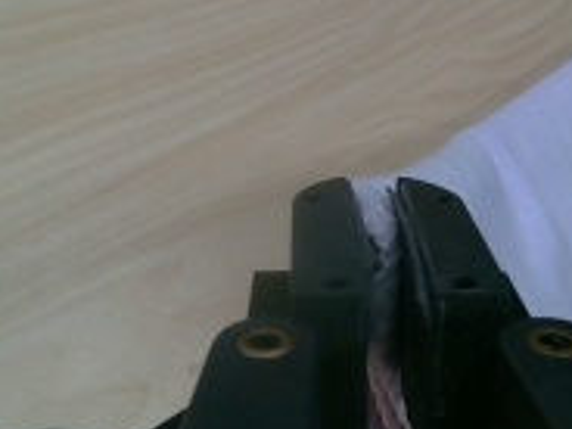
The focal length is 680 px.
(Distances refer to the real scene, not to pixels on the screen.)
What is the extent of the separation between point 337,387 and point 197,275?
0.12 metres

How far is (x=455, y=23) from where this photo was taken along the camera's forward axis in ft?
1.10

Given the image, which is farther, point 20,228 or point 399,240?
point 20,228

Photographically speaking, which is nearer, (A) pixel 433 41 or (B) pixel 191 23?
(B) pixel 191 23

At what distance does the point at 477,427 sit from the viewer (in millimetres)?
80

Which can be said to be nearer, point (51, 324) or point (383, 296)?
point (383, 296)

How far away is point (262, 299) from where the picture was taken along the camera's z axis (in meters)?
0.09

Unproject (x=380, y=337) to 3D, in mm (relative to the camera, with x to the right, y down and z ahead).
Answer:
(14, 18, 98)

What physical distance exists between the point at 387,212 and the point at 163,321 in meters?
0.09

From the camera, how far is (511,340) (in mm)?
71

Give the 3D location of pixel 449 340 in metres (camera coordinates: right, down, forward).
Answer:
(0.019, 0.014, 0.078)

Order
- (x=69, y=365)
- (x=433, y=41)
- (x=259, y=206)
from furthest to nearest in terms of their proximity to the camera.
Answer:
(x=433, y=41)
(x=259, y=206)
(x=69, y=365)

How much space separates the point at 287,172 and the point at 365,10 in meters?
0.12

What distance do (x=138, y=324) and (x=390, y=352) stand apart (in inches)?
3.92

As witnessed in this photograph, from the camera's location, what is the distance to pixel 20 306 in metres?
0.17

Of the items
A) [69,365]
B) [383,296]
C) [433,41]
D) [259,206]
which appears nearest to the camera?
[383,296]

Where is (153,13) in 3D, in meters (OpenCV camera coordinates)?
(-0.049, -0.074, 0.249)

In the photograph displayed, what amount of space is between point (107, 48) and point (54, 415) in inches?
4.92

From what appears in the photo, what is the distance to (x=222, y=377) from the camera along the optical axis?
0.07m

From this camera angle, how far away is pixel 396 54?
11.78 inches

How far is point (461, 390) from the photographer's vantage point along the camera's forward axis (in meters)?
0.08

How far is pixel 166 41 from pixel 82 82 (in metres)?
0.04

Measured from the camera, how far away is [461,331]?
0.08 meters
